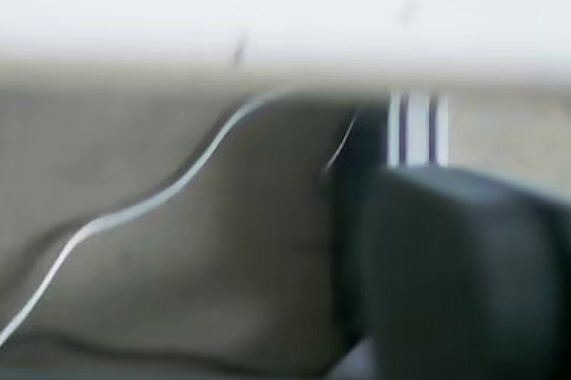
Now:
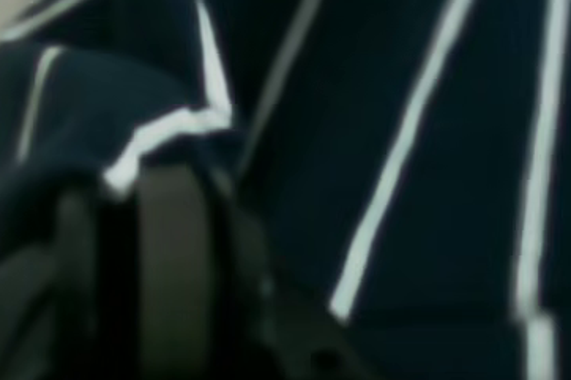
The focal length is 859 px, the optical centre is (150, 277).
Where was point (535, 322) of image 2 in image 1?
out of view
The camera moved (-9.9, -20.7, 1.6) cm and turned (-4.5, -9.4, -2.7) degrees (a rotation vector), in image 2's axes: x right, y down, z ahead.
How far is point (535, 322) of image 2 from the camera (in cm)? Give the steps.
In image 1: out of view, so can't triangulate
Estimated depth ≈ 16.7 cm
